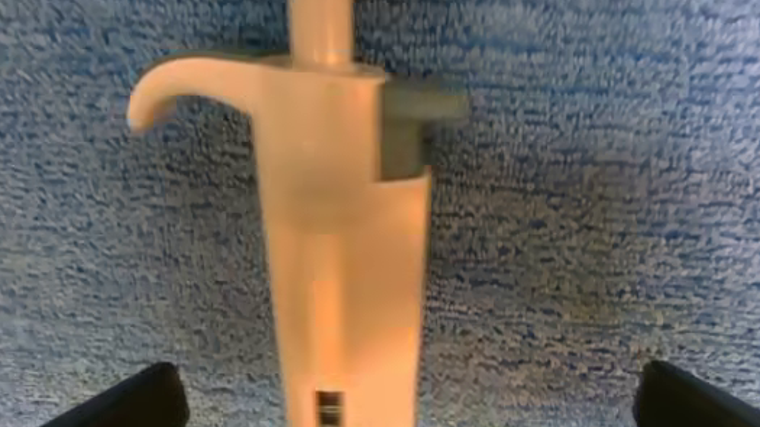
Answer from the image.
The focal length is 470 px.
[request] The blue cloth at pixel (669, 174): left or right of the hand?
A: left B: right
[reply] B
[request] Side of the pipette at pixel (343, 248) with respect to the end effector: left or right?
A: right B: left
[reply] B
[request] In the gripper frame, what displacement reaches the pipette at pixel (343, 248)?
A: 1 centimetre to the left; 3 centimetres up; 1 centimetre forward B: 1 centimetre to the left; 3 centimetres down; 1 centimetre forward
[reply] A
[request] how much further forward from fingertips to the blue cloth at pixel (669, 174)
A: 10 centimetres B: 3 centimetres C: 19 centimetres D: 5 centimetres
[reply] B
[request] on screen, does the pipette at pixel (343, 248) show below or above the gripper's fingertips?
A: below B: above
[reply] B
